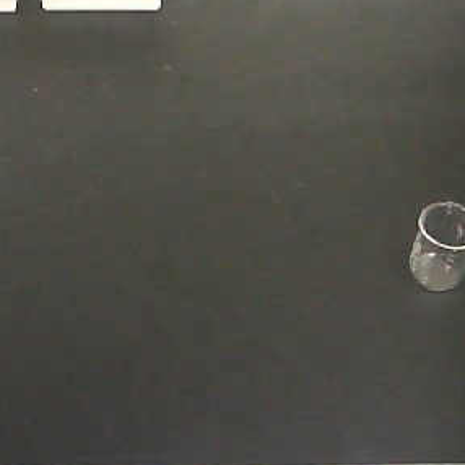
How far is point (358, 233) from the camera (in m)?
0.678
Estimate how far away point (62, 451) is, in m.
0.557
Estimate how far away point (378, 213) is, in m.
0.694
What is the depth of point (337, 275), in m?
0.655
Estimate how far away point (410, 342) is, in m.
0.614
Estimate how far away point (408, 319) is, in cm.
62.6
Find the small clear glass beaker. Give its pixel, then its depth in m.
(446, 238), 0.634 m
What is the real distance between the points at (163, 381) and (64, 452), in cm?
8.8
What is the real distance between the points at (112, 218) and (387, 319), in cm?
24.9
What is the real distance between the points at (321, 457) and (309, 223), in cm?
21.6
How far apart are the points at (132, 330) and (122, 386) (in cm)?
4.8
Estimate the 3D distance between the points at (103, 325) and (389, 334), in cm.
22.1
